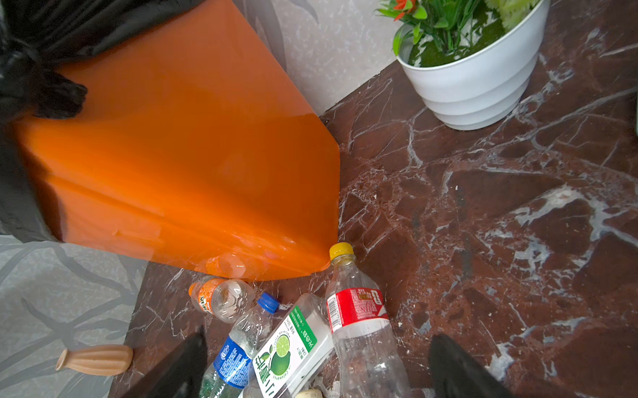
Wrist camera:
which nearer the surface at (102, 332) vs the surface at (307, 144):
The surface at (307, 144).
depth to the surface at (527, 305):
8 inches.
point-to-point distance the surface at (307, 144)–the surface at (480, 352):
11 inches.
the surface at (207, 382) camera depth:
13 inches.
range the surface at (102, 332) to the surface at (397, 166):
35 inches.
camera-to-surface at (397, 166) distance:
14 inches.
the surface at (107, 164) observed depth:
6 inches.
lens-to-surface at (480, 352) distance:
8 inches.
